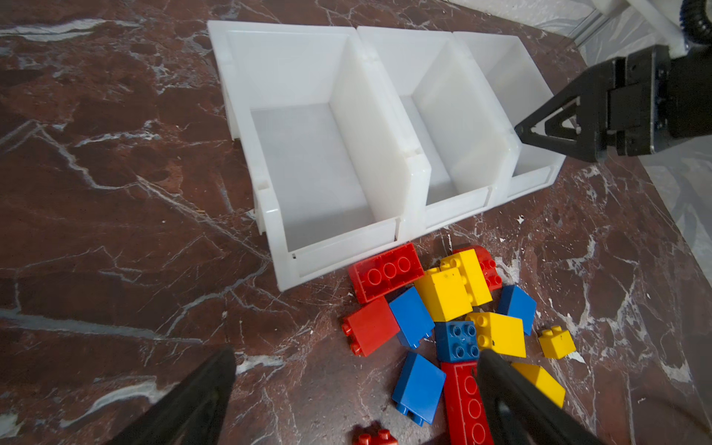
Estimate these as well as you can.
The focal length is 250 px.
I need the red lego at x=391, y=269 at the yellow brick at x=535, y=373. Do I move it left or right in the picture?
Right
Is the blue brick at x=421, y=381 to the left of the fingers?
No
For the yellow brick at x=535, y=373 to reach the red lego at x=391, y=269, which vertical direction in the image does it need to move?
Up
To put the blue brick at x=421, y=381 at the red lego at x=391, y=269, which way in the frame must it move? Answer with up or down.
Up
